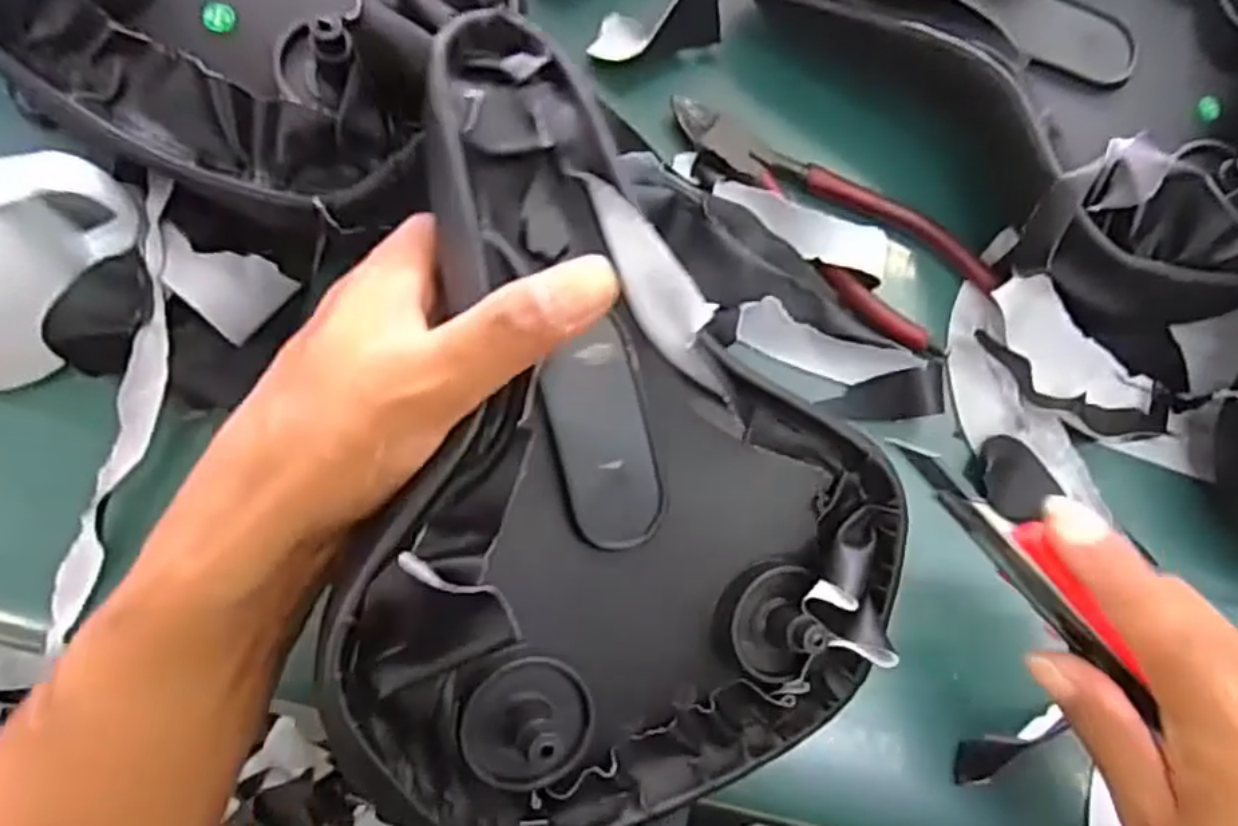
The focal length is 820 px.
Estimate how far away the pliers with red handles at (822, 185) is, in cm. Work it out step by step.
Endpoints: (673, 118), (935, 341)
True size ~ 14.4 cm
Size in the image = sqrt((935 - 673)**2 + (341 - 118)**2) = 344 px
Depth = focal length * true size / size in the image = 820 * 14.4 / 344 = 34.3 cm
